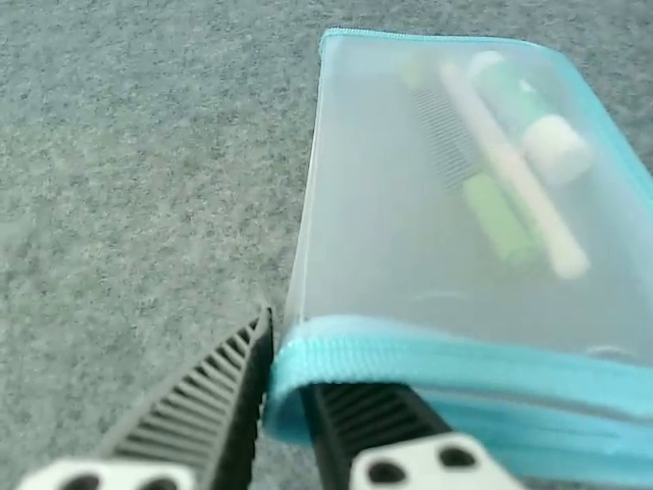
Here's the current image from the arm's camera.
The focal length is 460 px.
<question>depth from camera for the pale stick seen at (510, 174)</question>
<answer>approximately 20.0 centimetres</answer>
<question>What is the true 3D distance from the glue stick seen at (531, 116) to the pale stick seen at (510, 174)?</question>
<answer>approximately 3.1 centimetres</answer>
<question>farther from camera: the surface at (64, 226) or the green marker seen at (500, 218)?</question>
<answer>the surface at (64, 226)</answer>
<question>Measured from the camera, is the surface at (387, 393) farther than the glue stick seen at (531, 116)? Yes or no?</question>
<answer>no</answer>
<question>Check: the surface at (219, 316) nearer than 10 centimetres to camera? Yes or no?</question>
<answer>no</answer>
